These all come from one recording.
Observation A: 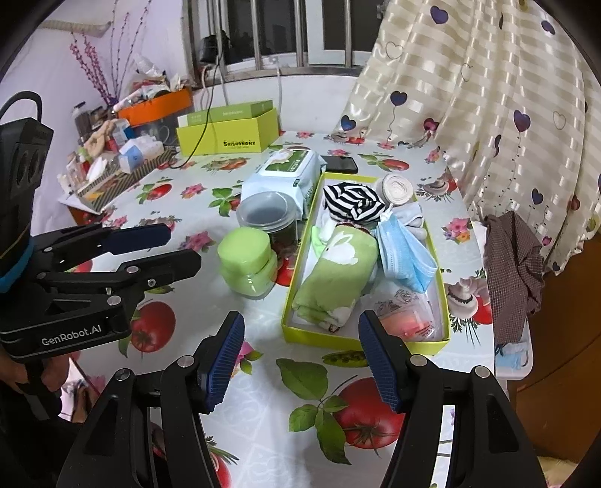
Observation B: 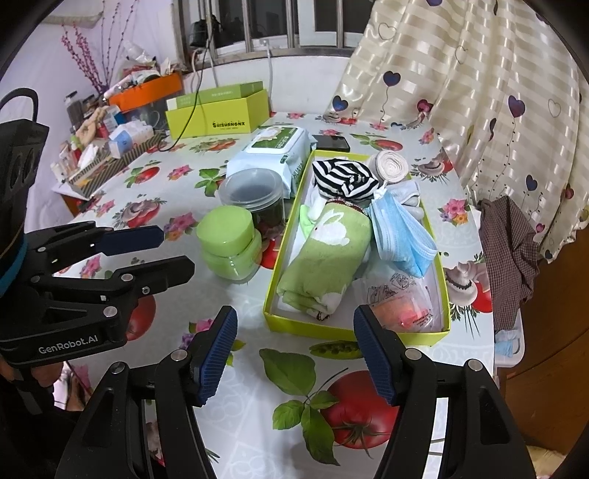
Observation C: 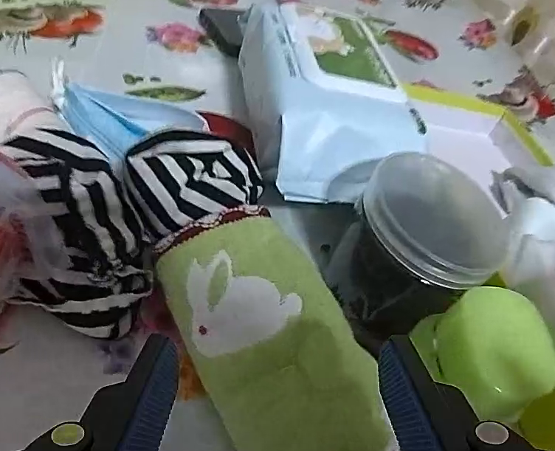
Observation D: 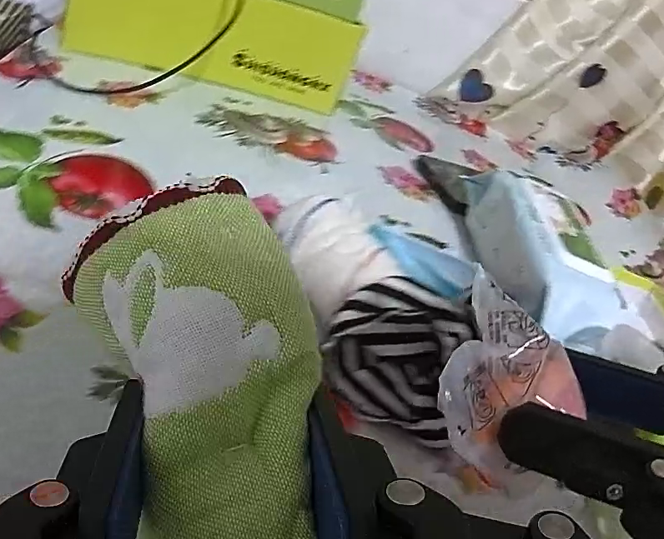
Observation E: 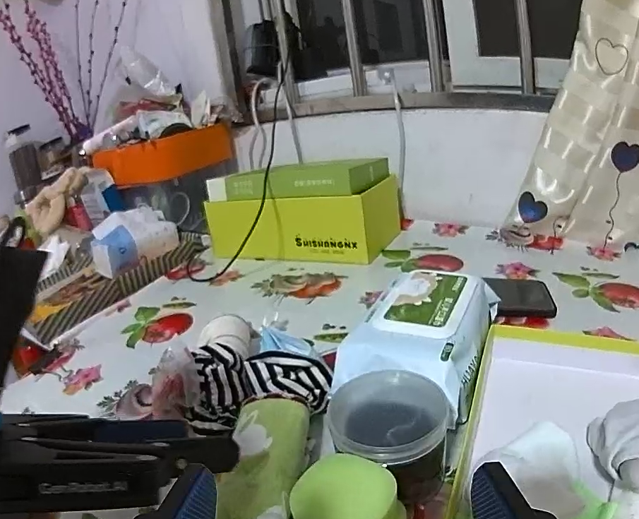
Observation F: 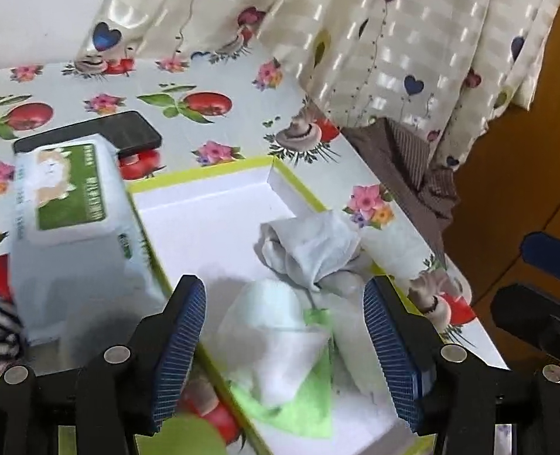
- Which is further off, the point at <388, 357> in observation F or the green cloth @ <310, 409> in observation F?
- The green cloth @ <310, 409> in observation F.
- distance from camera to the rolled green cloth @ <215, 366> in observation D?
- 9.9 cm.
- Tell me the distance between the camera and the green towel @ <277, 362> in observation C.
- 15.0 cm.
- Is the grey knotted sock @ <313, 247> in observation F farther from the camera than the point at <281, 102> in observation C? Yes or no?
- Yes.
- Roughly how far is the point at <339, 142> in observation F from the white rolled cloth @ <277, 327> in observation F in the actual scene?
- 26.3 cm.
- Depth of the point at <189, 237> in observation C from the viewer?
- 16.5 cm.
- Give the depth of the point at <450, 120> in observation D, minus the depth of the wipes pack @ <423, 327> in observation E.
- 35.7 cm.
